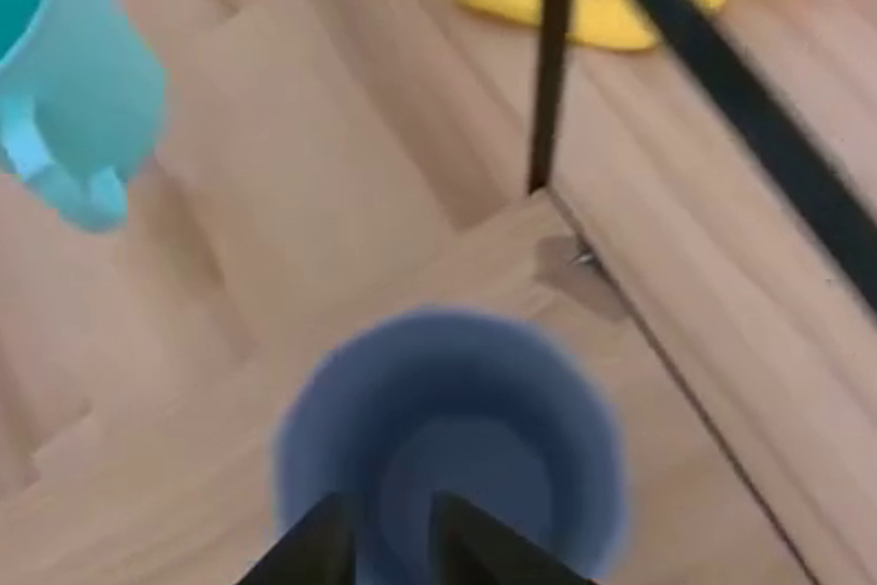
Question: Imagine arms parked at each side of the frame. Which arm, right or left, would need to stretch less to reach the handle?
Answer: Left

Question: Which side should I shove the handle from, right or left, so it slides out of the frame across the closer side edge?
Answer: Right

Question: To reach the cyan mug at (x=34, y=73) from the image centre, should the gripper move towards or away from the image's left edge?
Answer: Towards

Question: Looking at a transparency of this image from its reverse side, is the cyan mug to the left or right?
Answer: Right

